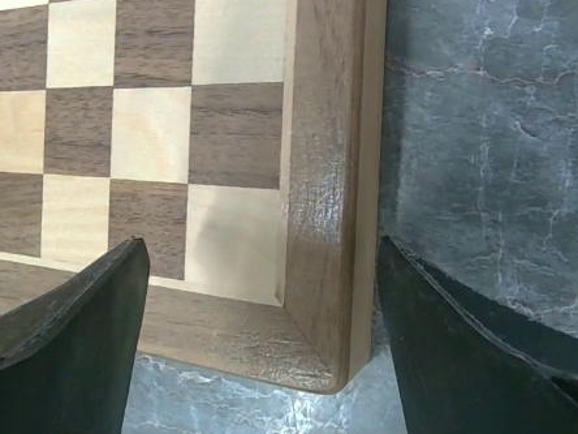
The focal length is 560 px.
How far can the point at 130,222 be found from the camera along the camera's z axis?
178 millimetres

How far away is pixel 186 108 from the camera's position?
167 millimetres

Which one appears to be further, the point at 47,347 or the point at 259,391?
the point at 259,391

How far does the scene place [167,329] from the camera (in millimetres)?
175

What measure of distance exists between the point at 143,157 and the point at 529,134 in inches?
4.46

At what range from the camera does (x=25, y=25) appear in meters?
0.192

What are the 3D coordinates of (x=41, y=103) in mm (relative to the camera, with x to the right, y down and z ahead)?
(-87, -40, 191)

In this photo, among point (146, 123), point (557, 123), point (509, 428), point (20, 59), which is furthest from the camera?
point (20, 59)

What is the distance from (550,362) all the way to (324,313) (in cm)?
8.8

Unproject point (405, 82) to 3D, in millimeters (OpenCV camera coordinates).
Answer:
(34, -40, 166)

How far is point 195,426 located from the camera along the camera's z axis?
0.203 metres

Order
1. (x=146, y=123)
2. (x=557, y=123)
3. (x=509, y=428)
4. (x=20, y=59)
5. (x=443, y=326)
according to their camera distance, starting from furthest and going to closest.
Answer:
(x=20, y=59)
(x=146, y=123)
(x=557, y=123)
(x=443, y=326)
(x=509, y=428)

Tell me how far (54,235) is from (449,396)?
148mm

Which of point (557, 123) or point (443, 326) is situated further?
point (557, 123)

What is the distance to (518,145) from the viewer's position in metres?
0.155

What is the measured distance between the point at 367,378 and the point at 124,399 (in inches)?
3.14

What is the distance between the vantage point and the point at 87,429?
10.0cm

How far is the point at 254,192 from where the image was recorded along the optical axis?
0.525 feet

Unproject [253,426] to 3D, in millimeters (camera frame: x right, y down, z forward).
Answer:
(-12, 71, 194)

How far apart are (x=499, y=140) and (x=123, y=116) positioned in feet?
0.374

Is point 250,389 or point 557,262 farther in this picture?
point 250,389

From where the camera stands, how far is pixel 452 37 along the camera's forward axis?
0.524 feet
